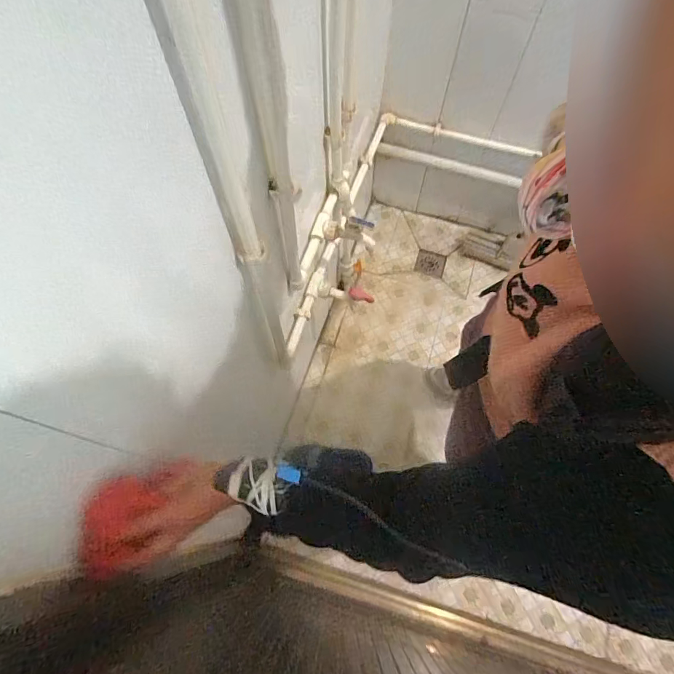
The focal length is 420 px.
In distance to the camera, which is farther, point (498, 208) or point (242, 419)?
point (498, 208)

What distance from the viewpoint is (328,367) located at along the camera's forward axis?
1.374m

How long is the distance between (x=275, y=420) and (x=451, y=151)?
1.017m

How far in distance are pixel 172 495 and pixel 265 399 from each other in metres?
0.835

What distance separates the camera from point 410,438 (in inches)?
49.54

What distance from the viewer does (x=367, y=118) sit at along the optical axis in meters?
1.291

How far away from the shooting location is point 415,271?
1.583m

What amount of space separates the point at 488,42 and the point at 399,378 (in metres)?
0.916

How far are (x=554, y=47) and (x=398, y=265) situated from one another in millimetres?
751

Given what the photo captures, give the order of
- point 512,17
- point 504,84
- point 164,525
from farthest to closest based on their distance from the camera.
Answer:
point 504,84, point 512,17, point 164,525

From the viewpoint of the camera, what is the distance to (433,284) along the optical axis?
5.058ft

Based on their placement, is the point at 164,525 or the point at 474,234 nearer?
the point at 164,525

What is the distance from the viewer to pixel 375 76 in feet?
3.966

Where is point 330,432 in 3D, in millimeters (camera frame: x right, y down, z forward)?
(-21, 291, 1250)

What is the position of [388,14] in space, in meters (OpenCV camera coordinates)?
(0.128, -0.795, 1.077)

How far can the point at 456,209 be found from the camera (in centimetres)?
165.8

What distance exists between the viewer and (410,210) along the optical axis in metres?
1.673

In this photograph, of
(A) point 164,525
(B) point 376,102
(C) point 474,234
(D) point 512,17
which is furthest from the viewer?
(C) point 474,234

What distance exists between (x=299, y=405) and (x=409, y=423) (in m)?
0.344

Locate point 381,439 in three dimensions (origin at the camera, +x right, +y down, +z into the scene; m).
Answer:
(0.136, 0.313, 1.255)

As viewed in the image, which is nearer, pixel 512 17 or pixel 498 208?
pixel 512 17

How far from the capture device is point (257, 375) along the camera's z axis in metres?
1.299

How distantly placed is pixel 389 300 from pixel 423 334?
175 millimetres
